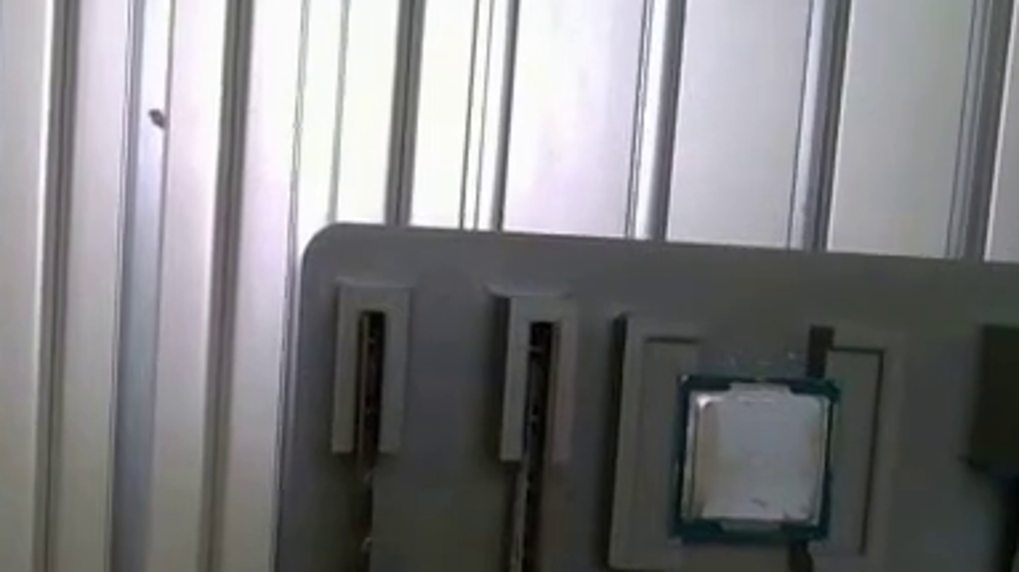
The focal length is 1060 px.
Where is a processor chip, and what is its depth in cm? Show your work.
Location: (754, 434)
Edge pixels: (751, 542), (760, 382)
Apparent span = sqrt((760 - 751)^2 + (542 - 382)^2) = 160 px
Real span ≈ 3.7 cm
Distance from the camera = focal length * real span / apparent span = 1060 * 3.7 / 160 = 24.5 cm
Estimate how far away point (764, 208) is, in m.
0.248
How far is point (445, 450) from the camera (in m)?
0.243
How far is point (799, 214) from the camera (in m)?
0.250
